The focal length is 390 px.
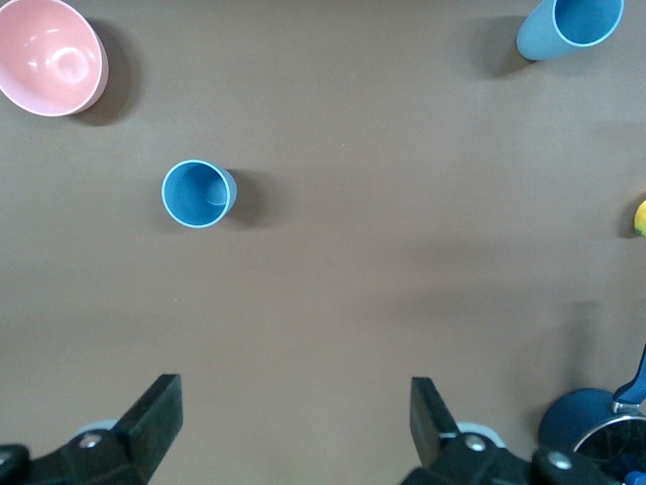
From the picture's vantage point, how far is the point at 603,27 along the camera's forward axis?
45.6 cm

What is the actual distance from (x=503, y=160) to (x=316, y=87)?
0.284 m

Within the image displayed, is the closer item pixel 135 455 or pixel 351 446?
pixel 135 455

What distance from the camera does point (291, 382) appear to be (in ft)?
2.026

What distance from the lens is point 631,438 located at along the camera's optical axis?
569mm

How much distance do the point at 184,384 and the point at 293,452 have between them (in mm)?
212

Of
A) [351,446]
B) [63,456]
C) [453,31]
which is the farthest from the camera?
[351,446]

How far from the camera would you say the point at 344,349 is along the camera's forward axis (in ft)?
1.996

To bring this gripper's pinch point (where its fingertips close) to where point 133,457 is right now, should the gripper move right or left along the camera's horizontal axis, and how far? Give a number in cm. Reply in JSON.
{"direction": "left", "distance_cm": 4.5}

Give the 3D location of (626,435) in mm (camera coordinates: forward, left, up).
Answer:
(568, -441, -281)

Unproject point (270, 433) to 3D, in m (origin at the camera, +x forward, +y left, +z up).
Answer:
(0.635, 0.091, -0.310)

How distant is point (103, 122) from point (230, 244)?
239 mm

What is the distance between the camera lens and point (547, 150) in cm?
55.6

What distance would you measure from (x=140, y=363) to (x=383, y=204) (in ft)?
1.459

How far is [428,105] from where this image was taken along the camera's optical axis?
1.770 feet

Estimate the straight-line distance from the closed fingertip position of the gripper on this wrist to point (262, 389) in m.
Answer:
0.494

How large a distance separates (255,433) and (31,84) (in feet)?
1.953

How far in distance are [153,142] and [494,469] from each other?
560mm

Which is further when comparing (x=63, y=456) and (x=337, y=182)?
(x=337, y=182)

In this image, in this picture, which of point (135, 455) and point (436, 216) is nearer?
point (135, 455)

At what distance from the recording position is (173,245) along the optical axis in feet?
1.866

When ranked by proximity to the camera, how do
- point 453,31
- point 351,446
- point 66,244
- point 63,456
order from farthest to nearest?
1. point 351,446
2. point 66,244
3. point 453,31
4. point 63,456

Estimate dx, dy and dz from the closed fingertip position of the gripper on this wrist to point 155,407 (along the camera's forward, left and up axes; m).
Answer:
(-0.037, 0.045, 0.006)

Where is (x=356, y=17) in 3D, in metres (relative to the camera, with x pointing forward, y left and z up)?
(0.515, -0.041, 0.300)

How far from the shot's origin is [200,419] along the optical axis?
2.055 ft

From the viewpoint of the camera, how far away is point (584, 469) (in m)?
0.093

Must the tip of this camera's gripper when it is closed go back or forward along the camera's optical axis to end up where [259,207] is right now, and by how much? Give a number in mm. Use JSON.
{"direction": "forward", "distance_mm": 397}
